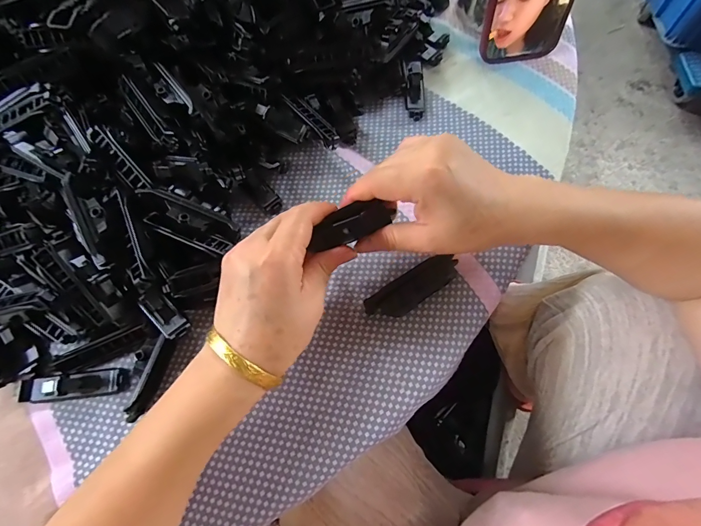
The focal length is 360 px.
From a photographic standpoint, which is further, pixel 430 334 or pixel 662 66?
pixel 662 66

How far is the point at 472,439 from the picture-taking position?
2.403 feet

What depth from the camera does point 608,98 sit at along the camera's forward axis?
1.358 m

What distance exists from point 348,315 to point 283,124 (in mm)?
176

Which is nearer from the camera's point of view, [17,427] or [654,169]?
[17,427]

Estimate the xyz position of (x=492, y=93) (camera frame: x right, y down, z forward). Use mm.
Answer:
(140, -166, 353)

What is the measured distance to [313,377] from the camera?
0.265 m

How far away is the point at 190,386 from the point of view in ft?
0.671

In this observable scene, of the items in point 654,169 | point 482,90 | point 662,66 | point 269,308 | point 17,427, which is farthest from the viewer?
point 662,66

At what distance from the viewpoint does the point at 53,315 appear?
0.268m

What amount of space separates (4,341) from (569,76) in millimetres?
541

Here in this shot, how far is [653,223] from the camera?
0.813 feet

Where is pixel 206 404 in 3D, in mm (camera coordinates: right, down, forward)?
(-79, 78, 198)

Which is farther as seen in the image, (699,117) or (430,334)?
(699,117)

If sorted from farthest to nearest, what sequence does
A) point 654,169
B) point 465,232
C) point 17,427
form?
point 654,169 > point 17,427 > point 465,232

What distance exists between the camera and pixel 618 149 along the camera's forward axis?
1271 mm

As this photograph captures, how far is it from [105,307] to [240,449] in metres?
0.141

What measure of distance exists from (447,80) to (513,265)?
20.1 centimetres

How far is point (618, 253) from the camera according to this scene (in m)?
0.255

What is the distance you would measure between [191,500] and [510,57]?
1.544 feet

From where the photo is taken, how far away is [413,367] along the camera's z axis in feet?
0.866

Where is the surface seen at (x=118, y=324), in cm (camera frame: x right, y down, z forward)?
(-16.9, 4.5, 26.3)

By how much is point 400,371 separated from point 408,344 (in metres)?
0.021
